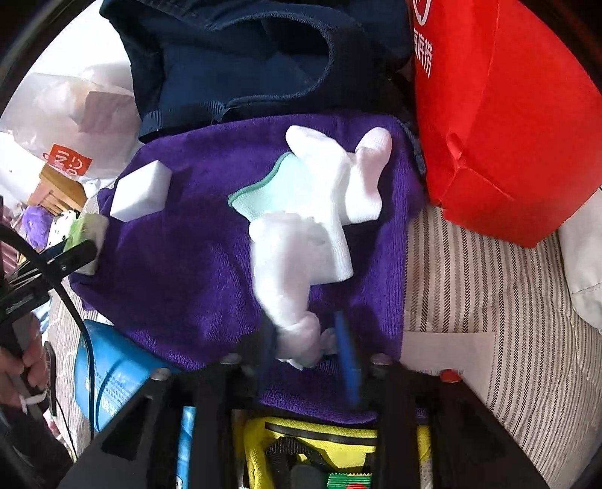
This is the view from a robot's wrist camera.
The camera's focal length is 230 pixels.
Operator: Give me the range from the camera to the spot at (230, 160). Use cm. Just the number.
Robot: 21.4
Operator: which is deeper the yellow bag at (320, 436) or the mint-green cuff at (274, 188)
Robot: mint-green cuff
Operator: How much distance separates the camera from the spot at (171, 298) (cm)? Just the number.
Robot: 16.7
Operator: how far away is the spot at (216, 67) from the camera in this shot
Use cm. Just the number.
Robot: 19.8
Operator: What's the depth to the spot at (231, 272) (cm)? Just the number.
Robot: 16.2
